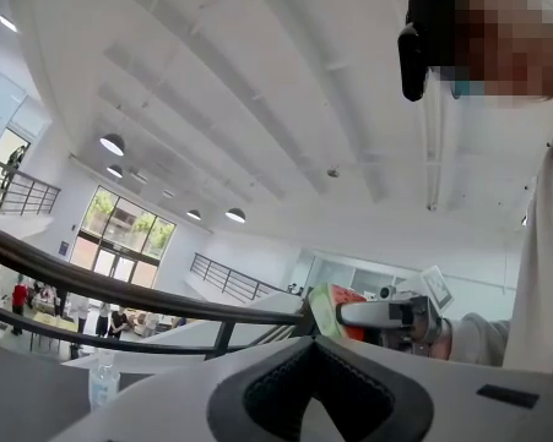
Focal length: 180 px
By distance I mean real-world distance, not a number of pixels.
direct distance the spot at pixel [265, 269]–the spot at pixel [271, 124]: 381 centimetres
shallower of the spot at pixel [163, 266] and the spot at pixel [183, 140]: the spot at pixel [183, 140]
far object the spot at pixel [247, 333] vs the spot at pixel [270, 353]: the spot at pixel [247, 333]
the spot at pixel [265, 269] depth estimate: 535 centimetres
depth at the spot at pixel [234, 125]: 380 centimetres
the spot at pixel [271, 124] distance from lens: 342 centimetres
